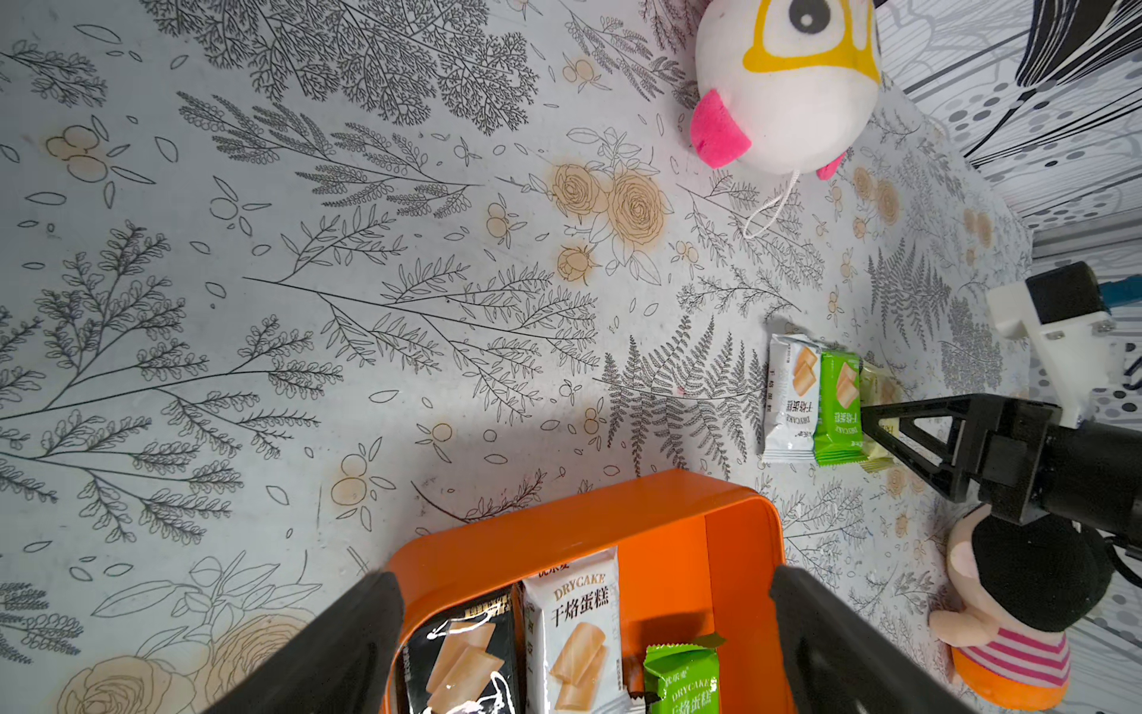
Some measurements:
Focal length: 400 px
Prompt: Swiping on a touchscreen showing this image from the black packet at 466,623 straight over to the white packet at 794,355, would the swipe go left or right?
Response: right

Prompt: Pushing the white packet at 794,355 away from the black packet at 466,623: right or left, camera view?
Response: right

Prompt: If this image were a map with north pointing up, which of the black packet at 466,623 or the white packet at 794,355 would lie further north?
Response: the white packet

